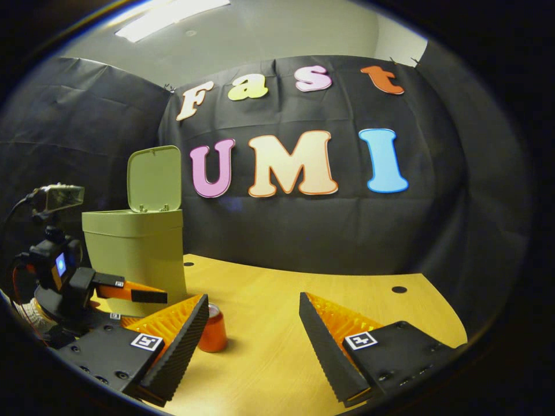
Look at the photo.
is the surface at x=247, y=318 closer than 20 cm to the camera
=> No
Checking: how far is the surface at x=263, y=170 from my camera right now, in centimetres? A rough figure will do. Leave out the unit.
=> 80
Work out how far the surface at x=340, y=180 is from the camera's viewpoint. I need it in centimetres. A rough figure will do. Leave out the unit.
=> 69
what is distance of the surface at x=358, y=160 to the camera
I need it in centimetres. A rough figure will do. Leave out the unit.
=> 67
What depth does the camera see the surface at x=170, y=231 at, in centimetres? A rough figure will do. Leave out the unit.
=> 35
How far is the surface at x=358, y=160 away from the surface at x=340, y=180, in centimetres? A rough figure will do. Leave out the unit.
=> 12
Say which is more distant from the camera: the surface at x=207, y=134 or the surface at x=129, y=330.
=> surface at x=207, y=134
how far away is the surface at x=247, y=318 from the surface at x=263, y=170
I need it in centimetres. A rough figure will do. Leave out the unit.
=> 65
